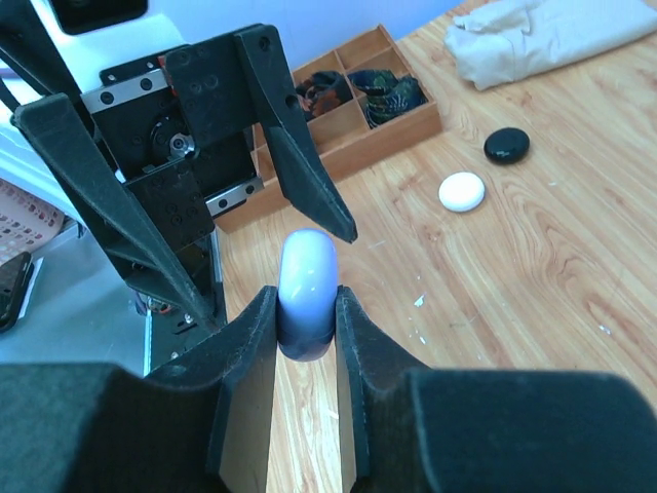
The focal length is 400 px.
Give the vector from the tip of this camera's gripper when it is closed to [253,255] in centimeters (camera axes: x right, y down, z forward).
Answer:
(-9.4, -0.4, 40.4)

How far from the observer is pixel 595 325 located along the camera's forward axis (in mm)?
335

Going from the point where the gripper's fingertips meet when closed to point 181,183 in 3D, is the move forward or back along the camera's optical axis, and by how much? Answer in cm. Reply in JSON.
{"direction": "forward", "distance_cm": 7.1}

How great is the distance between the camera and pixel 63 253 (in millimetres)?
773

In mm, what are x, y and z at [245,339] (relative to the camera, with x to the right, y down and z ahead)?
(-19, 22, 93)

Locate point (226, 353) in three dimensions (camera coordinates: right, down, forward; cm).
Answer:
(-2.1, 2.3, 8.4)

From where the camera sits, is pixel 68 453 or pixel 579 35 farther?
pixel 579 35

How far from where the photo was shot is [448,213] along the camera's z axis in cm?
45.9

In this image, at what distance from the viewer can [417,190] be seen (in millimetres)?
496

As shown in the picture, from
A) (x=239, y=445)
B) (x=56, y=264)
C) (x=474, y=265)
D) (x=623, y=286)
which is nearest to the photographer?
(x=239, y=445)

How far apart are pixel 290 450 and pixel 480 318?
8.75 inches

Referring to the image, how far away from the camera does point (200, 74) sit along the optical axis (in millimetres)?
202

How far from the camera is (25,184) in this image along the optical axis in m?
0.43

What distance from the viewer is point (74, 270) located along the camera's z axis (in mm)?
721

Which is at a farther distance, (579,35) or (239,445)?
(579,35)

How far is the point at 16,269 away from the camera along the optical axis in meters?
0.77

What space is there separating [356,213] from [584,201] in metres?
0.25

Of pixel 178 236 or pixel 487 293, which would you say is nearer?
pixel 178 236

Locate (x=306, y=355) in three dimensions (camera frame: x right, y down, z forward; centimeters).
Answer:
(-0.6, 3.8, 13.5)

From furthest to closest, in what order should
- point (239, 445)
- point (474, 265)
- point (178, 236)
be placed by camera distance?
point (474, 265)
point (178, 236)
point (239, 445)

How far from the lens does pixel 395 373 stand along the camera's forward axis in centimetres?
7.2

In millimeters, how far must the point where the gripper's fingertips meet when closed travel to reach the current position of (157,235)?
78

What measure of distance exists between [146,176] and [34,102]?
0.187ft

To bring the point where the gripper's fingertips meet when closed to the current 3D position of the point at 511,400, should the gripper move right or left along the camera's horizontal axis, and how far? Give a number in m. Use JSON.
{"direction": "right", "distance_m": 0.022}

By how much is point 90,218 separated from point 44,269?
71.6 cm

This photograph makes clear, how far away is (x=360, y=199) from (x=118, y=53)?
0.37 metres

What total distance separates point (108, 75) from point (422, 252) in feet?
1.13
